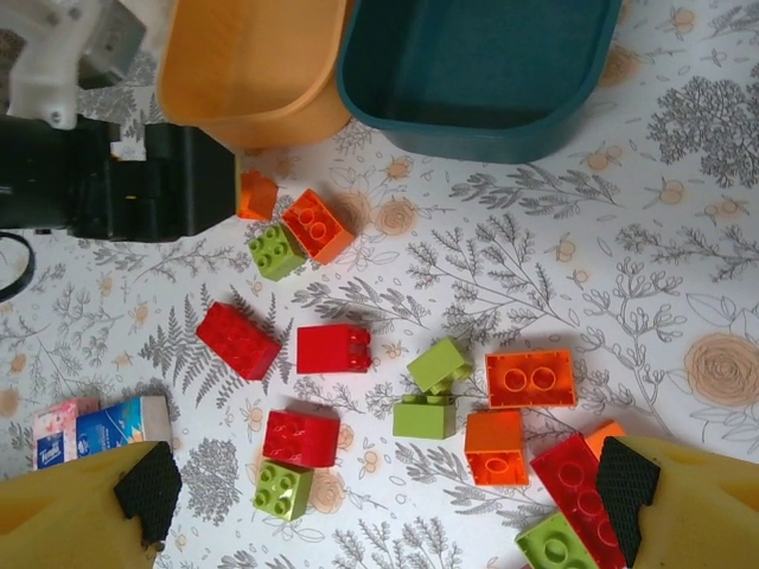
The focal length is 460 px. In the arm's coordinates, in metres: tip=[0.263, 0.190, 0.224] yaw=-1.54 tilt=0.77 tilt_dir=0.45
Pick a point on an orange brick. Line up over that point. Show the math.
Orange brick: pixel (493, 453)
Spot straight below the gripper: (509, 420)
Gap right in the image ≈ -0.010 m
Gap up in the image ≈ -0.017 m
Image right, in the arm's axes = (cos(yaw), sin(yaw)) = (cos(-1.54), sin(-1.54)) = (0.031, -1.000)
Image up, in the arm's axes = (-sin(yaw), cos(yaw)) = (1.000, 0.031)
Move = gap right * image right + gap up * image up = -0.010 * (0.031, -1.000) + (-0.017) * (1.000, 0.031) = (-0.017, 0.009) m
Target = tip + move = (0.263, 0.190) + (-0.017, 0.009) = (0.246, 0.199) m
Distance to move = sqrt((-0.017)^2 + 0.009^2) = 0.019 m
Lined up already (within 0.02 m)? 0.019 < 0.02, so yes
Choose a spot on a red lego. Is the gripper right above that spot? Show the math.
Red lego: pixel (228, 332)
Spot straight below the gripper: (509, 420)
Gap right in the image ≈ -0.202 m
Gap up in the image ≈ 0.066 m
Image right, in the arm's axes = (cos(yaw), sin(yaw)) = (cos(-1.54), sin(-1.54)) = (0.031, -1.000)
Image up, in the arm's axes = (-sin(yaw), cos(yaw)) = (1.000, 0.031)
Move = gap right * image right + gap up * image up = -0.202 * (0.031, -1.000) + 0.066 * (1.000, 0.031) = (0.060, 0.204) m
Target = tip + move = (0.263, 0.190) + (0.060, 0.204) = (0.323, 0.394) m
Distance to move = sqrt(0.060^2 + 0.204^2) = 0.213 m
Lined up (within 0.02 m)? 0.213 >= 0.02, so no
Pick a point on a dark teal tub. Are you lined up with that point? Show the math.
Dark teal tub: pixel (465, 80)
Spot straight below the gripper: (509, 420)
Gap right in the image ≈ -0.012 m
Gap up in the image ≈ 0.240 m
Image right, in the arm's axes = (cos(yaw), sin(yaw)) = (cos(-1.54), sin(-1.54)) = (0.031, -1.000)
Image up, in the arm's axes = (-sin(yaw), cos(yaw)) = (1.000, 0.031)
Move = gap right * image right + gap up * image up = -0.012 * (0.031, -1.000) + 0.240 * (1.000, 0.031) = (0.240, 0.019) m
Target = tip + move = (0.263, 0.190) + (0.240, 0.019) = (0.503, 0.209) m
Distance to move = sqrt(0.240^2 + 0.019^2) = 0.241 m
Lined up (within 0.02 m)? 0.241 >= 0.02, so no
